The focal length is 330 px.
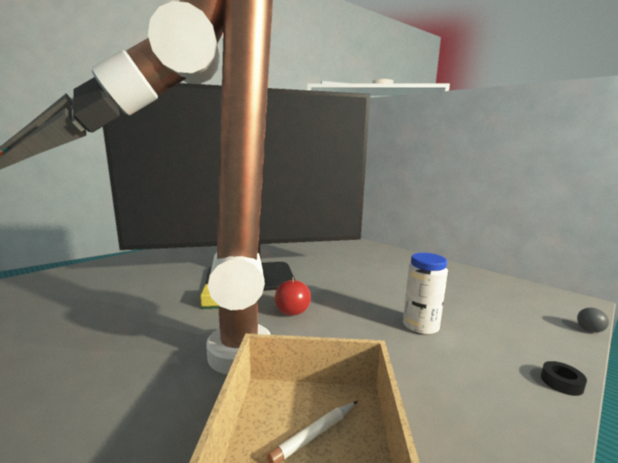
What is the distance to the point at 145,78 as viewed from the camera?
0.410 m

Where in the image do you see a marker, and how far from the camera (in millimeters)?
[308,434], 381 millimeters

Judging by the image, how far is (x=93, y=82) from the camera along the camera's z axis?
434 mm

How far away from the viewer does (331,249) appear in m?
1.096

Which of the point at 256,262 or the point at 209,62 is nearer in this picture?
the point at 209,62

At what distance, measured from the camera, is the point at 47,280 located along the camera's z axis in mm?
812

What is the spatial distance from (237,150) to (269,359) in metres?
0.298

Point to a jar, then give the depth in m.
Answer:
(425, 292), 0.589 m

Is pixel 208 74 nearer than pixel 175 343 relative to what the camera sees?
Yes

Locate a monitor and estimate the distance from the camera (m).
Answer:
(185, 170), 0.747 m

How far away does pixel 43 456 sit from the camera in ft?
1.197

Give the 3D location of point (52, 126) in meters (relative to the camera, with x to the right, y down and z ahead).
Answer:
(-0.299, -0.123, 0.382)

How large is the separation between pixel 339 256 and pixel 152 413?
0.694 metres

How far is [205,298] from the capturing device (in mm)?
684

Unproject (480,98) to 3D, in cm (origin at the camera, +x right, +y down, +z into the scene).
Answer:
(46.1, -35.9, 88.1)

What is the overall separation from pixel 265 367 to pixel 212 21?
0.473m

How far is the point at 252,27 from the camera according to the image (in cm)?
39.7

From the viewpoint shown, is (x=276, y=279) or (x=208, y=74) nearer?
(x=208, y=74)

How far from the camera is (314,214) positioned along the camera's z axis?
84.3 cm

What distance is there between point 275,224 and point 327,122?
0.919ft
